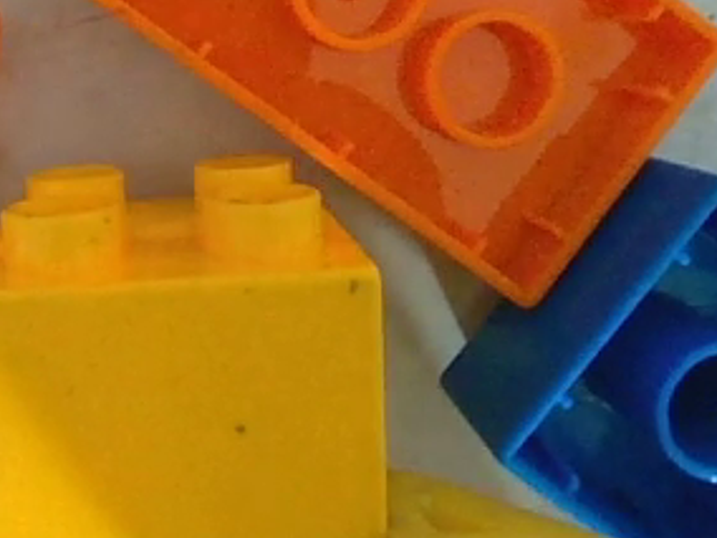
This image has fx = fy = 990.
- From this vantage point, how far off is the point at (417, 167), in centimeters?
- Roughly 9.8 centimeters.
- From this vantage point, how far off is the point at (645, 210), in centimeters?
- Roughly 9.7 centimeters.
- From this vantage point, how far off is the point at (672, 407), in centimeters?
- Roughly 10.3 centimeters.
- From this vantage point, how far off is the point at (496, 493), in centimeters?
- Roughly 12.0 centimeters.
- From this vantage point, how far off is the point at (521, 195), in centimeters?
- Roughly 10.0 centimeters.
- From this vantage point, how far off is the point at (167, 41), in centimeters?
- Roughly 8.7 centimeters.
